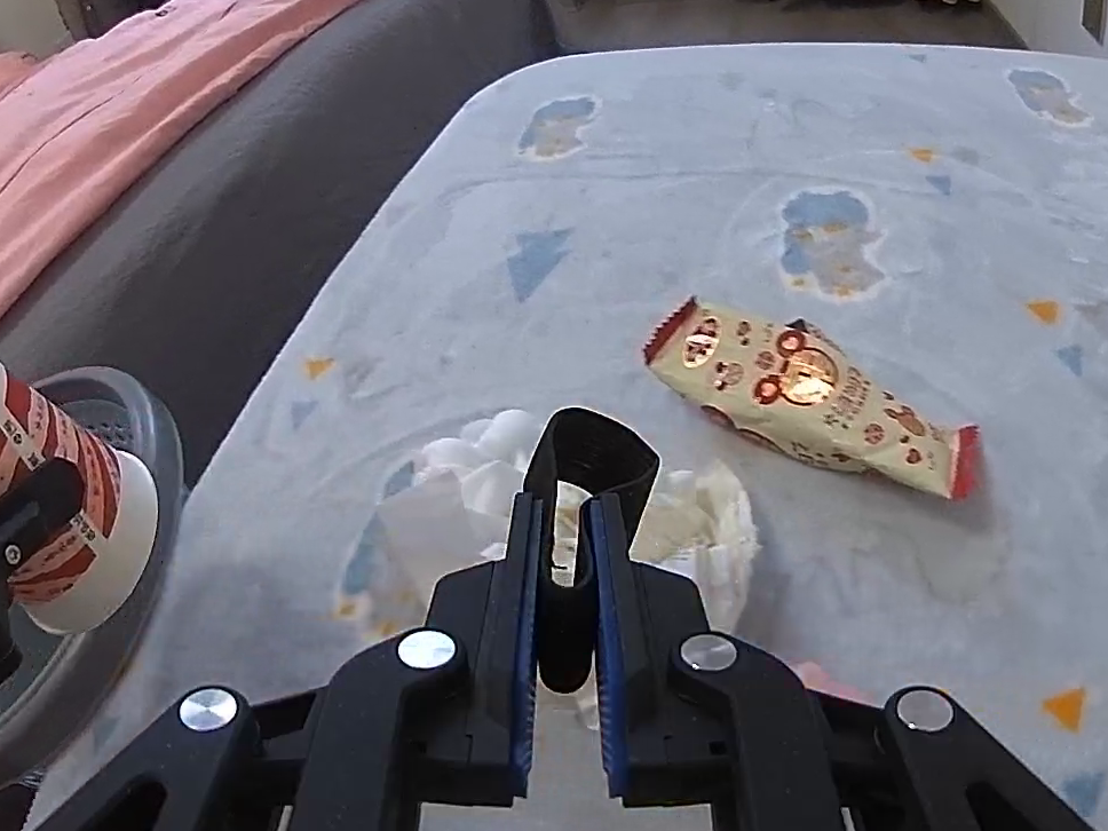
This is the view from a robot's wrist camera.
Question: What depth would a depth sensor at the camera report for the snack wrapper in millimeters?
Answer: 225

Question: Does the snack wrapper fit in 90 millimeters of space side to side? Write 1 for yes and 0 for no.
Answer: 1

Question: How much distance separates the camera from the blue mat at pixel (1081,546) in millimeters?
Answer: 182

